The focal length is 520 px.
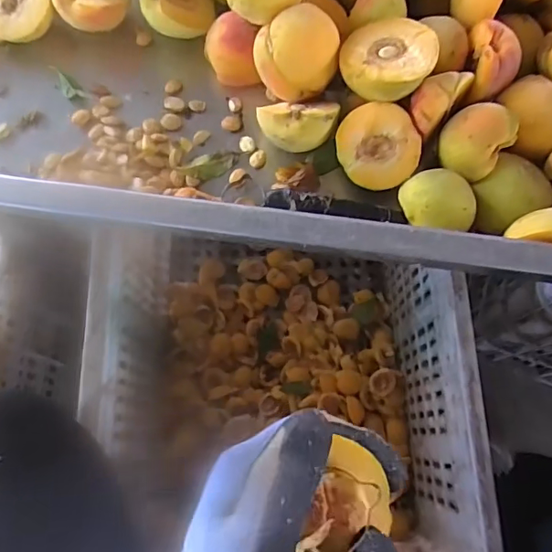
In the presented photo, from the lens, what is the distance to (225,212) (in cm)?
32.5

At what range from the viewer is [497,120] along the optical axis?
0.340 m

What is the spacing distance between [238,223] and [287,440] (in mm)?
152

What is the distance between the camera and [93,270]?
1.641 ft

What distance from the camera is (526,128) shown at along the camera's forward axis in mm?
362

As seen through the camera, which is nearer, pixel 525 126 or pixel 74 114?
pixel 525 126

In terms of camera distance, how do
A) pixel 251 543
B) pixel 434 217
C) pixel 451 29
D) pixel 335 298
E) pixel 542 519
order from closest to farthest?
pixel 251 543 < pixel 434 217 < pixel 451 29 < pixel 542 519 < pixel 335 298

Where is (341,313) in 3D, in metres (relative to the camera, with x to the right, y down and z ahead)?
(0.094, 0.055, 0.741)

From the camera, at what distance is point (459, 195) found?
34.0 cm

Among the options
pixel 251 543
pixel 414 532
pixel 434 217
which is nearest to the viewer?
pixel 251 543

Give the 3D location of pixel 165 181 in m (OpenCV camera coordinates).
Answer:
(-0.082, -0.070, 0.383)

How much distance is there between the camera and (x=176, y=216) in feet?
1.089

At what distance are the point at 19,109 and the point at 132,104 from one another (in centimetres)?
9.2

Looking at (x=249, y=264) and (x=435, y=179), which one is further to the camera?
(x=249, y=264)

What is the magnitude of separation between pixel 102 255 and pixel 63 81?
16.2cm

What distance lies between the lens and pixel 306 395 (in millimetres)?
662

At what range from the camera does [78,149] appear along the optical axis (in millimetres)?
397

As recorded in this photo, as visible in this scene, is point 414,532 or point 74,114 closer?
point 74,114

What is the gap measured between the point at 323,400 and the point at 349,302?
170 millimetres

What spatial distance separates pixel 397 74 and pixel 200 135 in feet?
0.499

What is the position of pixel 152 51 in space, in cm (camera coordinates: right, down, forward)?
(-10.4, -18.9, 43.4)

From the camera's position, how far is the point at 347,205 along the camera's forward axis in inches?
14.12

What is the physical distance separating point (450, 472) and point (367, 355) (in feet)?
0.666
